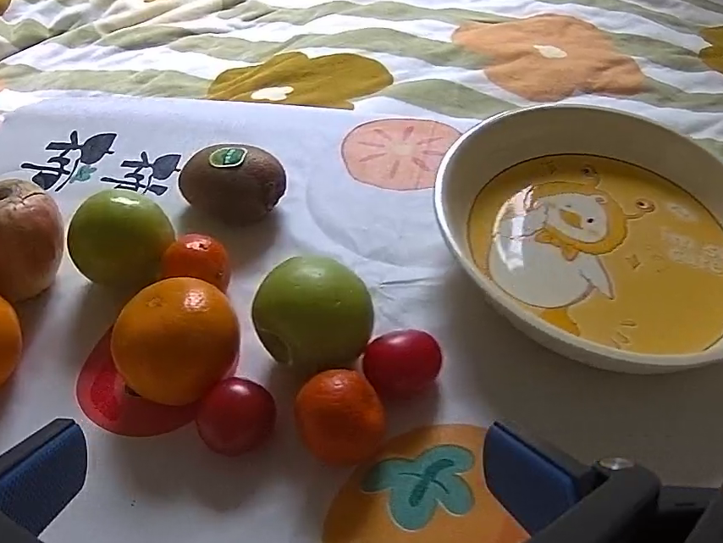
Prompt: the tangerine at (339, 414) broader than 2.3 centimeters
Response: Yes.

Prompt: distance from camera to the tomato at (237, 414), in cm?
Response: 25.2 centimeters from the camera.

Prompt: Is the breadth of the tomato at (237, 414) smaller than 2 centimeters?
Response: No.

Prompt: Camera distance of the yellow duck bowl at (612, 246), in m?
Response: Depth: 0.308 meters.

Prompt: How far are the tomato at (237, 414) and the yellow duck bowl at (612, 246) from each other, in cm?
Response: 21.7 centimeters or so.

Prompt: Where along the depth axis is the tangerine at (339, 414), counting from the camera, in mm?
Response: About 237 millimeters from the camera.

